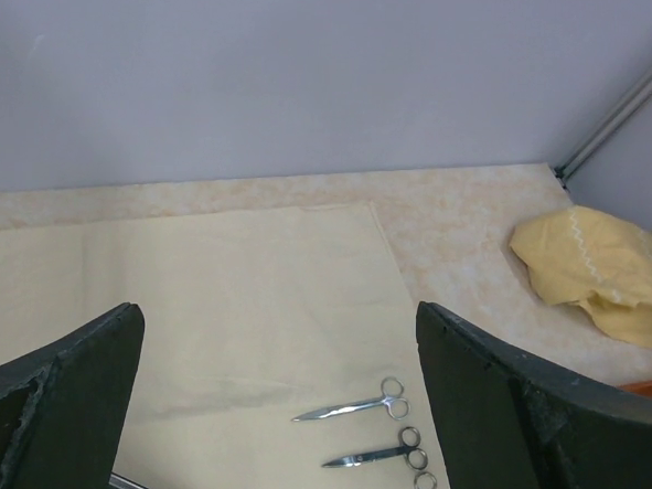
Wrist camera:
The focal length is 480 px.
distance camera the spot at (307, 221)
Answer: 776 mm
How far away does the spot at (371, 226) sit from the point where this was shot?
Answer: 802 mm
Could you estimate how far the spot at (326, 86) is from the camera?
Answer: 688 mm
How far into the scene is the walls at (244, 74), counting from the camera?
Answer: 629 mm
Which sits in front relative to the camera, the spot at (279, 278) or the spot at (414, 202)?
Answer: The spot at (279, 278)
